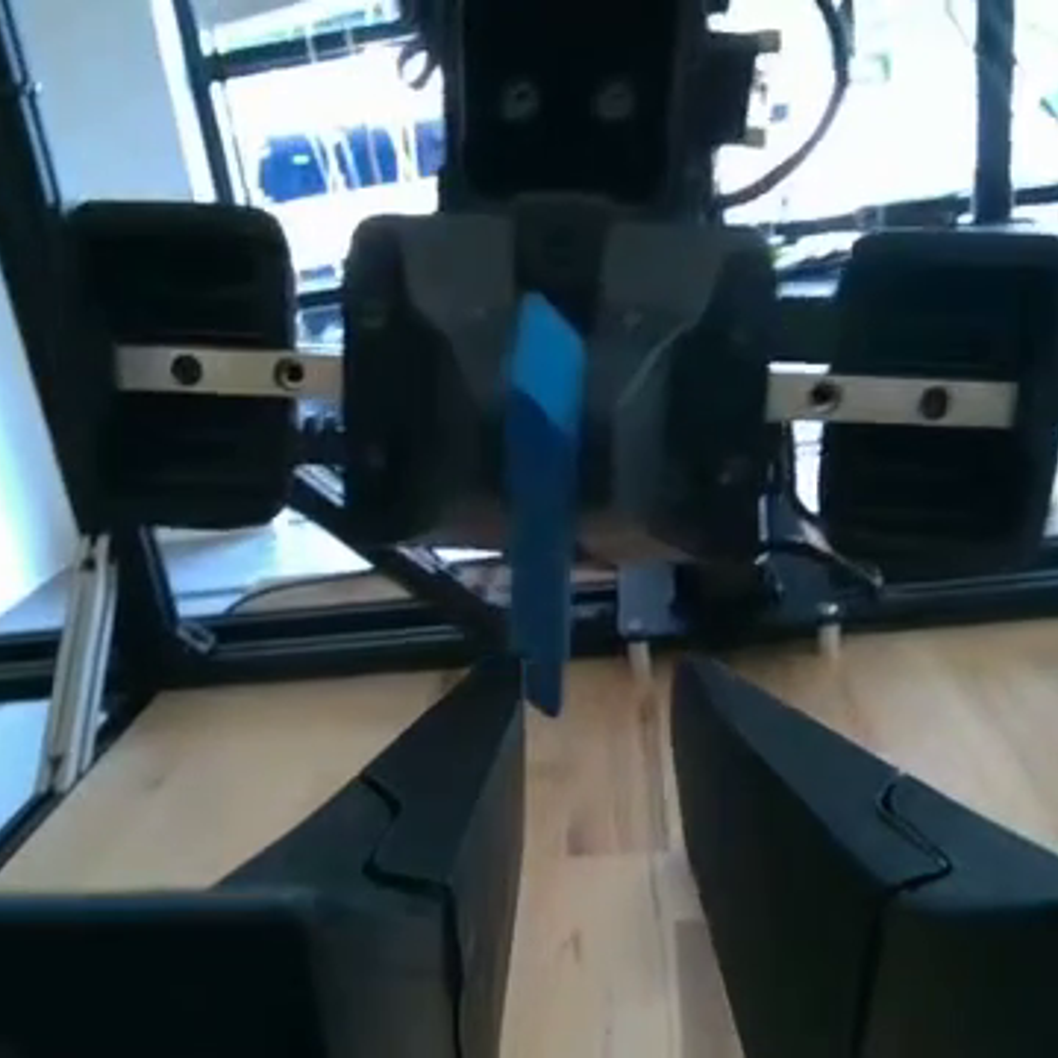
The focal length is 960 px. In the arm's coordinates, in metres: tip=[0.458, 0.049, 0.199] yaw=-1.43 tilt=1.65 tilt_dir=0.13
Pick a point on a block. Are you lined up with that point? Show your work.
Block: pixel (545, 442)
Spot straight below the gripper: below the image
Gap right in the image ≈ -0.005 m
Gap up in the image ≈ 0.022 m
Image right, in the arm's axes = (cos(yaw), sin(yaw)) = (cos(-1.43), sin(-1.43)) = (0.140, -0.990)
Image up, in the arm's axes = (-sin(yaw), cos(yaw)) = (0.990, 0.140)
Move = gap right · image right + gap up · image up = -0.005 · (0.140, -0.990) + 0.022 · (0.990, 0.140) = (0.021, 0.008) m
New position = tip + move = (0.458, 0.049) + (0.021, 0.008) = (0.479, 0.057) m
Distance to move = √(0.021² + 0.008²) = 0.022 m
Lined up (within 0.02 m)? 0.022 ≥ 0.02, so no
